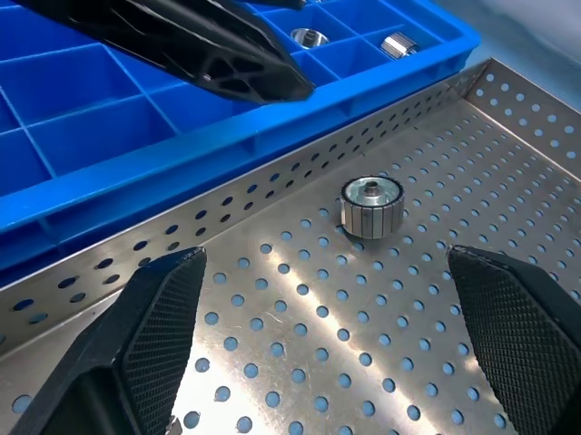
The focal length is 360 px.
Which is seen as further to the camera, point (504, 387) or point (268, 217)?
point (268, 217)

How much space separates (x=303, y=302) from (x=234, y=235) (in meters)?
0.055

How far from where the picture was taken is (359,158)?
26.7 cm

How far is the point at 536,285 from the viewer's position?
2.78 inches

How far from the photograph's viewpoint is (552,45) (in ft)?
1.366

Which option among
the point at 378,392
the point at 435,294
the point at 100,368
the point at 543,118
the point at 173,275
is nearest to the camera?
the point at 100,368

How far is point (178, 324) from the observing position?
7.9cm

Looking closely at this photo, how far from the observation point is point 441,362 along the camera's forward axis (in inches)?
7.41

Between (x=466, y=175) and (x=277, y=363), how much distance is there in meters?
0.210

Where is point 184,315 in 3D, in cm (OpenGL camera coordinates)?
(-2.4, -2.3, -8.4)

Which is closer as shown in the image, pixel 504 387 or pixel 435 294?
pixel 504 387

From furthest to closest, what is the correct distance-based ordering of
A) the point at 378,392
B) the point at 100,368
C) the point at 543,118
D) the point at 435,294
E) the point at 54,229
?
1. the point at 543,118
2. the point at 435,294
3. the point at 378,392
4. the point at 54,229
5. the point at 100,368

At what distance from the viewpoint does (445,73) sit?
10.88 inches

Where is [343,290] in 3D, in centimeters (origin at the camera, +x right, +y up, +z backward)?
(3.2, -4.1, -20.3)

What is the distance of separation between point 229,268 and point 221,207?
0.035 meters

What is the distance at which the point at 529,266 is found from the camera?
3.00 inches

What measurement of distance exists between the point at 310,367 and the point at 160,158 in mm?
120

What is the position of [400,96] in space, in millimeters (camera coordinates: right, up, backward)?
(81, 87, -255)

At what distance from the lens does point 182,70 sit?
11.1 centimetres

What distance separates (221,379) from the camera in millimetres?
163

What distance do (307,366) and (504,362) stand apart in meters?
0.113

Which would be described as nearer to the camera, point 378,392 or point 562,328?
point 562,328

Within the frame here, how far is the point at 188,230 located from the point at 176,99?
8.2 cm
